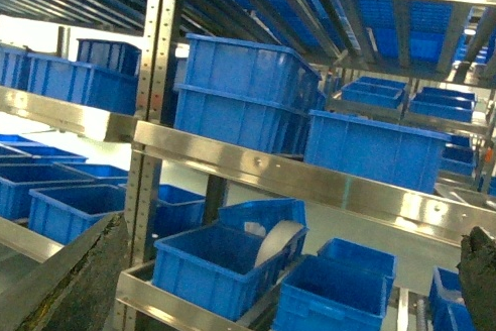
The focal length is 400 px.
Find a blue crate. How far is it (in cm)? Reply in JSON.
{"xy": [380, 151], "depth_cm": 107.8}
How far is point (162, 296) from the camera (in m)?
1.354
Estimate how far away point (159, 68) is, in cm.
143.3
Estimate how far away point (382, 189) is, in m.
1.052
